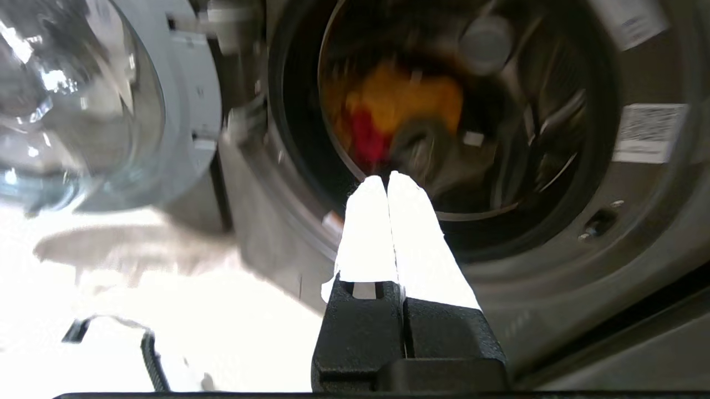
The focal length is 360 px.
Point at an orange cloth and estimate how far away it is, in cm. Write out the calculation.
Location: (400, 98)
Endpoints: (353, 91), (460, 116)
Size in the image = √((460 - 353)² + (116 - 91)²) = 110 px
Real size ≈ 25.9 cm
Depth = focal length · real size / size in the image = 360 · 25.9 / 110 = 84.8 cm
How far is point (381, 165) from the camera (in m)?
0.80
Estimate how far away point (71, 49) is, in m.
0.42
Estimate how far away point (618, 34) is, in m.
0.31
